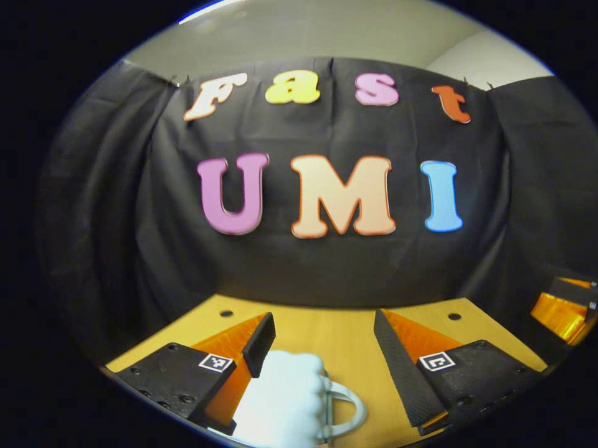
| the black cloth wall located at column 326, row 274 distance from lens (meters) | 0.66 |
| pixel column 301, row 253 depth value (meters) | 0.67 |
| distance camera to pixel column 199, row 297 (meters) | 0.81 |
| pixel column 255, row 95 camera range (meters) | 0.65 |
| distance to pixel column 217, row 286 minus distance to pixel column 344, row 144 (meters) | 0.17 |
